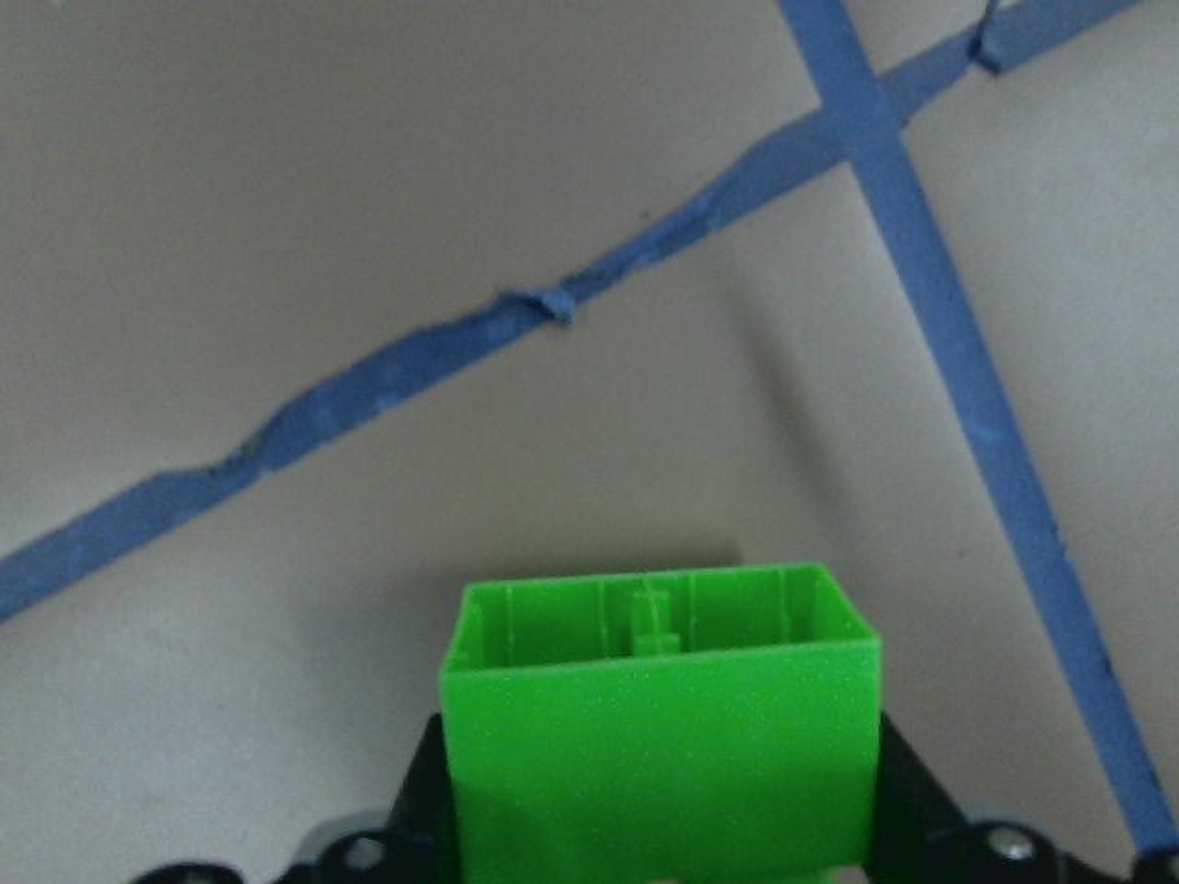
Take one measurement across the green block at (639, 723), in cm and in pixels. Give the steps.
Real size ≈ 6.1 cm
Edge pixels: (444, 723), (877, 723)
Size in the image = 877 - 444 = 433 px
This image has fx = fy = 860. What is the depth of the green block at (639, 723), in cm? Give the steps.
Distance from the camera = focal length × real size / size in the image = 860 × 6.1 / 433 = 12.1 cm
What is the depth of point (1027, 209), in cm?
15.4
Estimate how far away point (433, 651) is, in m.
0.165
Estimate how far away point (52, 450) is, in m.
0.153
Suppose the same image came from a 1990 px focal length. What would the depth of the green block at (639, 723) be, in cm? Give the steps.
Distance from the camera = focal length × real size / size in the image = 1990 × 6.1 / 433 = 28.0 cm
